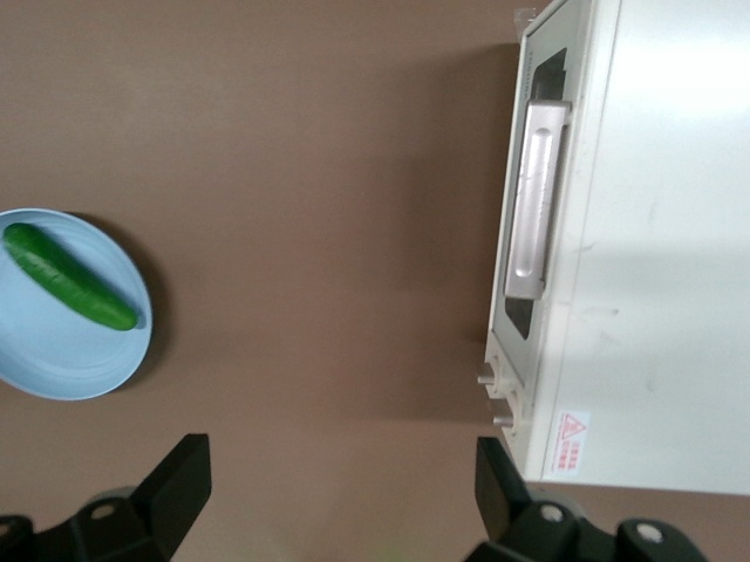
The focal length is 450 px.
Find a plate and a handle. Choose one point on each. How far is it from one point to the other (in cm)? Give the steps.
Plate: pixel (61, 356), depth: about 54.2 cm
Handle: pixel (545, 116), depth: about 28.7 cm
Gap in the image plane: about 53.0 cm
Depth gap = 54.2 - 28.7 = 25.5 cm
Total distance = sqrt(gap in the image plane^2 + depth gap^2) = sqrt(53.0^2 + 25.5^2) = 58.8 cm
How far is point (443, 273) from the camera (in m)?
0.51
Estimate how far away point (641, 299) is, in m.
0.30
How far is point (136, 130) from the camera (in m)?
0.48
